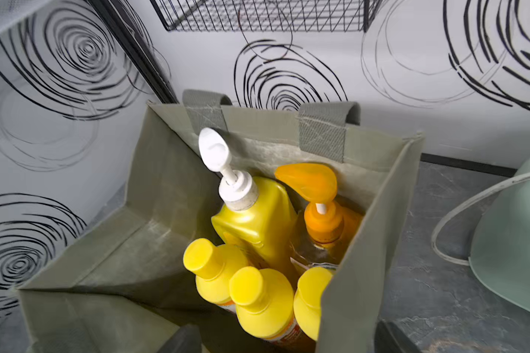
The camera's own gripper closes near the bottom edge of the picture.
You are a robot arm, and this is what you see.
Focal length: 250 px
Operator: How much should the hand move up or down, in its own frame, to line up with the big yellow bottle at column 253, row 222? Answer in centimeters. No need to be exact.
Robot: Shift 5 cm down.
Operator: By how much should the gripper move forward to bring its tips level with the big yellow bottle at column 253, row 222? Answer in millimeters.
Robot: The big yellow bottle at column 253, row 222: 143 mm.
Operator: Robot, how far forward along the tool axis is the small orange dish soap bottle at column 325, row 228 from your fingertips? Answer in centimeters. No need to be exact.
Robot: 12 cm along the approach axis.
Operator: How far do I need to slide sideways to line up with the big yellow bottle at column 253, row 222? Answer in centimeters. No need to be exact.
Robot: From here, 3 cm left.
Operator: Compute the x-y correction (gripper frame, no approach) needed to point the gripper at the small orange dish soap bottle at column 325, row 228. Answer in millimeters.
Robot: Shift 32 mm right and 35 mm down.
